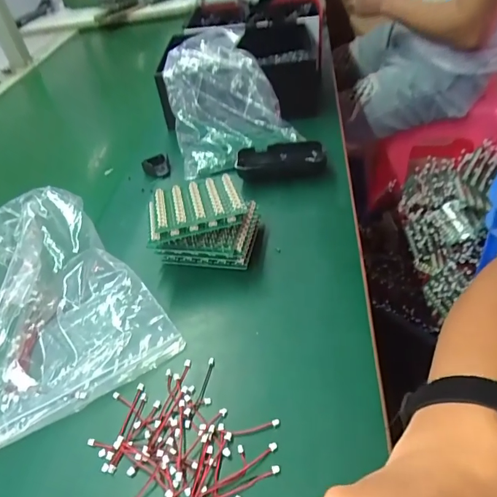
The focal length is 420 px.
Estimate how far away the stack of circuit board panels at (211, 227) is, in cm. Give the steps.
Edges: (149, 221), (259, 221)
Actual size ≈ 11.3 cm
Size in the image = 259 − 149 = 110 px
Depth = focal length × actual size ÷ size in the image = 420 × 11.3 ÷ 110 = 43.1 cm
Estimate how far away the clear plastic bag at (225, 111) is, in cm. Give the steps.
Edges: (184, 41), (234, 166)
Actual size ≈ 18.9 cm
Size in the image = √((234 − 184)² + (166 − 41)²) = 135 px
Depth = focal length × actual size ÷ size in the image = 420 × 18.9 ÷ 135 = 58.8 cm
